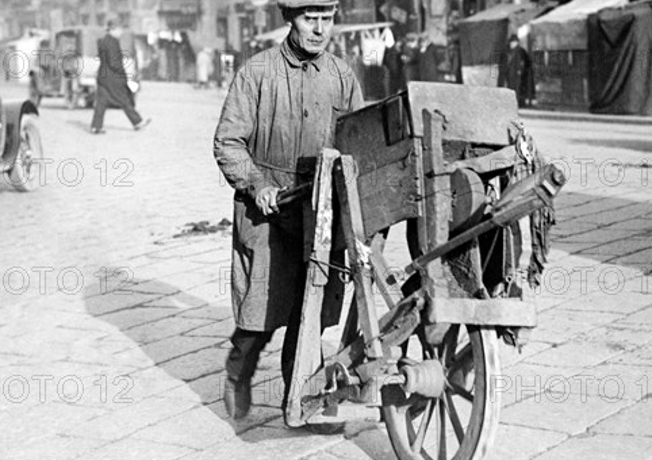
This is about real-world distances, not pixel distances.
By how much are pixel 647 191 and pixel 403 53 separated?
1853cm

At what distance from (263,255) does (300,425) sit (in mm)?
668

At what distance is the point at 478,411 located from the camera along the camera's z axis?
4.05 m

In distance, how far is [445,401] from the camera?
14.2 ft

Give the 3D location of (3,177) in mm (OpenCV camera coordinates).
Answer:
(-3814, -616, 15304)

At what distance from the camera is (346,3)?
130ft

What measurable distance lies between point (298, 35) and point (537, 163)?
1.19 meters

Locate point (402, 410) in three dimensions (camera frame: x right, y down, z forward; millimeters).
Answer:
(273, 646, 4603)

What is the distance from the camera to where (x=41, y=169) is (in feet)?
48.6

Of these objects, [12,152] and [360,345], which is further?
[12,152]

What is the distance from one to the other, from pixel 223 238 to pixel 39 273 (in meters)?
1.67

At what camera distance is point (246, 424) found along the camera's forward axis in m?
5.32

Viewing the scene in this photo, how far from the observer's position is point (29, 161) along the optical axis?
46.2 ft

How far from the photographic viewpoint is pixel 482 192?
4030 millimetres

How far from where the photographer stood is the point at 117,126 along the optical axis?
23621mm

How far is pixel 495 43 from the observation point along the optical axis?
2765 cm

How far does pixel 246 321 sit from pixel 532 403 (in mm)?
1337

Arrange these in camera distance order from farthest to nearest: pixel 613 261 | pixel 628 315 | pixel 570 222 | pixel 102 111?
pixel 102 111 → pixel 570 222 → pixel 613 261 → pixel 628 315

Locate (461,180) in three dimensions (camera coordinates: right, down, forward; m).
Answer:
(0.43, -0.16, 4.05)

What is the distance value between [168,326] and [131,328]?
20 cm

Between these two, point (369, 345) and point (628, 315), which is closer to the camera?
point (369, 345)

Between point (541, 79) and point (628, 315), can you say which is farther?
point (541, 79)

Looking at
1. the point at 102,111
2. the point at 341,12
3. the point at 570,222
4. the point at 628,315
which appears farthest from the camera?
the point at 341,12
